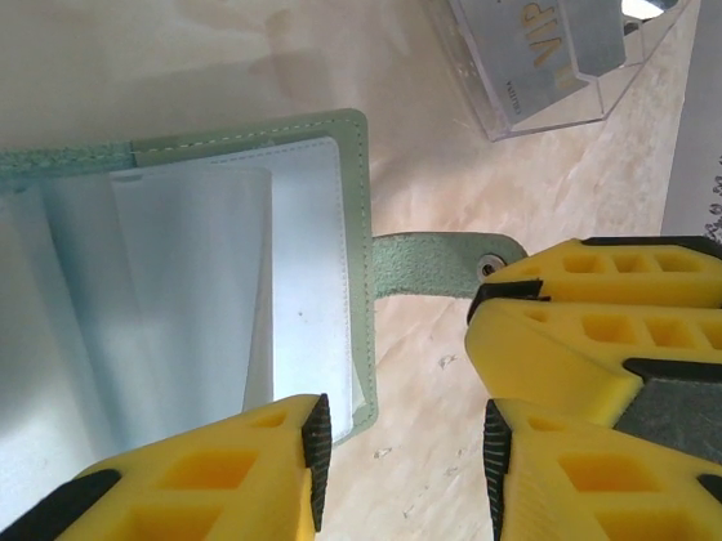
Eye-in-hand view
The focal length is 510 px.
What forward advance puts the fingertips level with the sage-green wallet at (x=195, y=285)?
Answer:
3.3 cm ahead.
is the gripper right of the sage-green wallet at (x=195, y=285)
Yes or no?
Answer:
Yes
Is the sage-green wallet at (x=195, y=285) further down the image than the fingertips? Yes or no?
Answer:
No.
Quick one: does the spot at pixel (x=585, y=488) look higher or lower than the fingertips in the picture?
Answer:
The spot at pixel (x=585, y=488) is lower in the picture.
